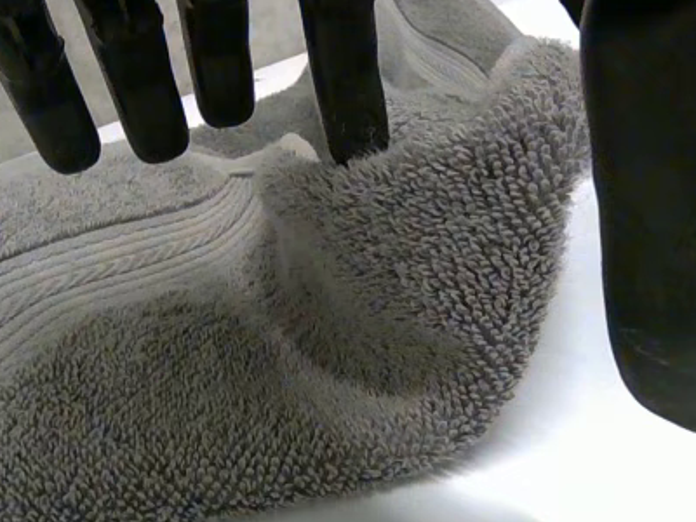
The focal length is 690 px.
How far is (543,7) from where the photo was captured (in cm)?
70.1

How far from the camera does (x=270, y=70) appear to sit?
76.6 cm

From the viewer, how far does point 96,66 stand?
674 millimetres

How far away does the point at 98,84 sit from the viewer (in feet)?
2.230
